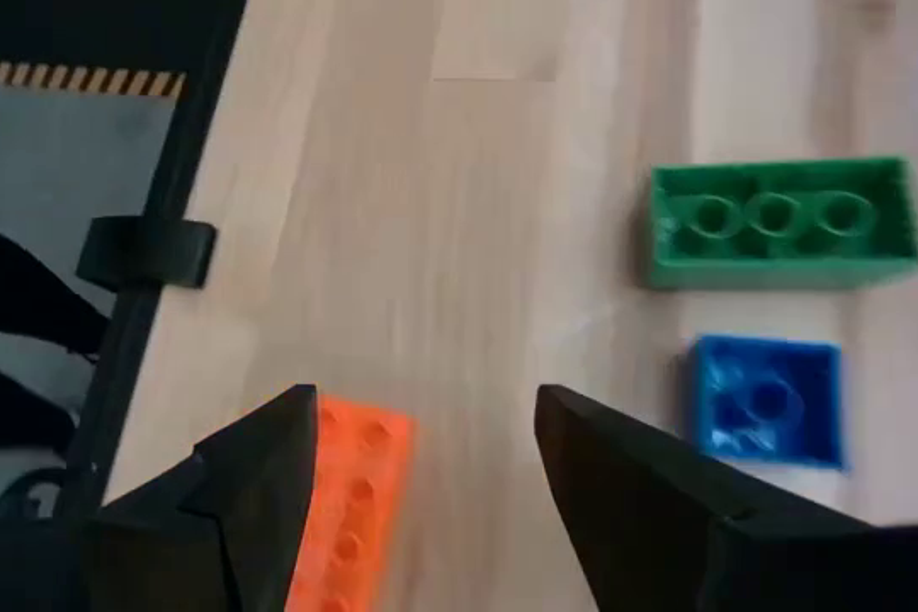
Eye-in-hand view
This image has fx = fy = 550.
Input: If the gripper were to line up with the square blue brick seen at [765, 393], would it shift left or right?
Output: Going by the photo, right.
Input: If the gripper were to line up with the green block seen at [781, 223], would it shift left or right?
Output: Going by the photo, right.
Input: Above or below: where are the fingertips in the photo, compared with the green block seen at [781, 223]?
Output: In the photo, the fingertips are below the green block seen at [781, 223].
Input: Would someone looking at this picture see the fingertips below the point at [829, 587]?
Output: No.
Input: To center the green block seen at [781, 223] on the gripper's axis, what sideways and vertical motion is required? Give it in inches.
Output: It's 4.1in right and 0.9in up in the gripper's frame.
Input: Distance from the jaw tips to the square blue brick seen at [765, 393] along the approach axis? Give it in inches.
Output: Around 1.3in forward.
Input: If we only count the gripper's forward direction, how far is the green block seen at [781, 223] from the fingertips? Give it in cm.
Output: Approximately 6.0cm.
